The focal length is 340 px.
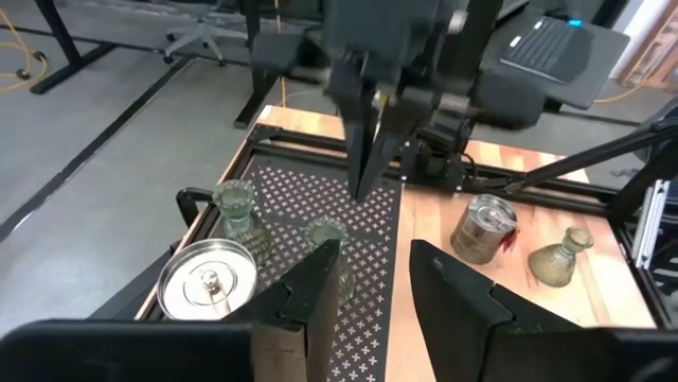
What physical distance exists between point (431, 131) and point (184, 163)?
1586mm

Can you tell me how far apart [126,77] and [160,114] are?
0.541m

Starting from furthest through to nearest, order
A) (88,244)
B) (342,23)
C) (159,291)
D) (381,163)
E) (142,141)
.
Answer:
(142,141) → (88,244) → (159,291) → (381,163) → (342,23)

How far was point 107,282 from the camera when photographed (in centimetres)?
133.8

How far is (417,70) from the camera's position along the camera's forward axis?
21.3 cm

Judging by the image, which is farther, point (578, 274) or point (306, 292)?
point (578, 274)

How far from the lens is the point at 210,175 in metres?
1.779

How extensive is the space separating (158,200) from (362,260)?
5.052ft

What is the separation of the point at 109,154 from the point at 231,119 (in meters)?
0.684

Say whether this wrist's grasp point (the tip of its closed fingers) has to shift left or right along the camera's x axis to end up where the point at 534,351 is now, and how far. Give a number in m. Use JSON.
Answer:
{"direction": "right", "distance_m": 0.017}

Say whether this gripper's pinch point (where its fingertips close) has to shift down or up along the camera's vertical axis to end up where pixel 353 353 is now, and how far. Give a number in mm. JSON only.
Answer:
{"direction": "down", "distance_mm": 132}

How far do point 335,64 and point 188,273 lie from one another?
197mm

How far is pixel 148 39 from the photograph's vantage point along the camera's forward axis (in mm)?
2715

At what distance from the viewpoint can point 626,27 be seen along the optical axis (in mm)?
2766

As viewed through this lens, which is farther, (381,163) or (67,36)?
(67,36)

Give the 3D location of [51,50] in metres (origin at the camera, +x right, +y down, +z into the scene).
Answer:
(-2.117, -1.047, 2.470)

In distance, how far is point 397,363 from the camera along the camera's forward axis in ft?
1.475

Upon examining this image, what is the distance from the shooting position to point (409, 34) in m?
0.158

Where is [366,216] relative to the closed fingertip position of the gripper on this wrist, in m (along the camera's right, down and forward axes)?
(0.020, 0.010, 0.331)

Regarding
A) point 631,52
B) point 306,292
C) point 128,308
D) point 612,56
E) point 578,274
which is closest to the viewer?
point 306,292

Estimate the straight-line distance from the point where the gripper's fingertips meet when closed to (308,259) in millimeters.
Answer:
28

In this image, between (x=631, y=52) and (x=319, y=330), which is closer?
(x=319, y=330)

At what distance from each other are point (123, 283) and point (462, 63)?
1528 millimetres

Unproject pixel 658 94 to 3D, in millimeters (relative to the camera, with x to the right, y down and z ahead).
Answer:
(2633, -828, 2827)

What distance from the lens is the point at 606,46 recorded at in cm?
105.0

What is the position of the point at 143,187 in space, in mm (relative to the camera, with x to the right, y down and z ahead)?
(-982, -36, 1684)

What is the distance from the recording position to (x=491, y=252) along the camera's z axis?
541 mm
